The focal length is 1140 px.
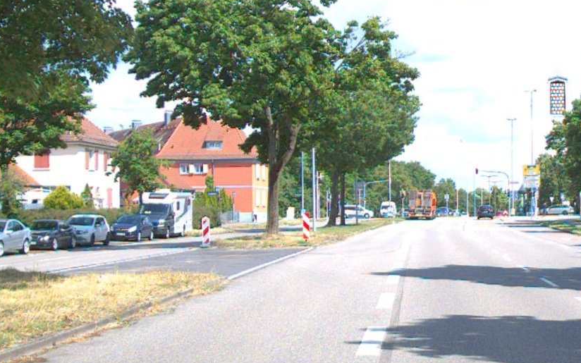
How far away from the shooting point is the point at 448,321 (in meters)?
16.4

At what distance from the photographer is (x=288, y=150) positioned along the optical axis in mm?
57354

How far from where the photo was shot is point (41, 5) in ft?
63.8

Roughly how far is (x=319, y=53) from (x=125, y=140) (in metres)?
33.6

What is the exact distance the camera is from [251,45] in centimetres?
5098

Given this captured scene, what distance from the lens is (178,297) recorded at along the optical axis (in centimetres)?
1962

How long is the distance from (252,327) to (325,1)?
36685mm

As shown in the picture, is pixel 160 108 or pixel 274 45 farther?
pixel 160 108

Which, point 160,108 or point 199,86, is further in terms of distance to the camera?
point 160,108

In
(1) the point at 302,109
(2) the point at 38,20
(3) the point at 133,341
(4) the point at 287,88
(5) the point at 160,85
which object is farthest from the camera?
(1) the point at 302,109

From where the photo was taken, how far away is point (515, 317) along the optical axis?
1698 centimetres

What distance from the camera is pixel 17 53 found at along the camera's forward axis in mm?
22268

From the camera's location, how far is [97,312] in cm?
1601

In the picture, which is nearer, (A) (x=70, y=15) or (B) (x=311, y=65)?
(A) (x=70, y=15)

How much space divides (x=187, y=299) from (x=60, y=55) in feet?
18.0

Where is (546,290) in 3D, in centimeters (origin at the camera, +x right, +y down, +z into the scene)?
(526, 213, 2302)

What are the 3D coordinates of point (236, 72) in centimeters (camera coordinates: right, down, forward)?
(-228, -447, 5002)

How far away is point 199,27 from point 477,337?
35886mm

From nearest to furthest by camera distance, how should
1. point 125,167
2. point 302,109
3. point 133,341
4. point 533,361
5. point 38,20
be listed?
1. point 533,361
2. point 133,341
3. point 38,20
4. point 302,109
5. point 125,167

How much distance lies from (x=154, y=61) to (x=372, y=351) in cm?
3834

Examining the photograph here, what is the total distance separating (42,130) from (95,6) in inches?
1607

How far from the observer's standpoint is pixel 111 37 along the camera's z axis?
1985 centimetres

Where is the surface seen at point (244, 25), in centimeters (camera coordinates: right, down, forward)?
(-191, -626, 4884)
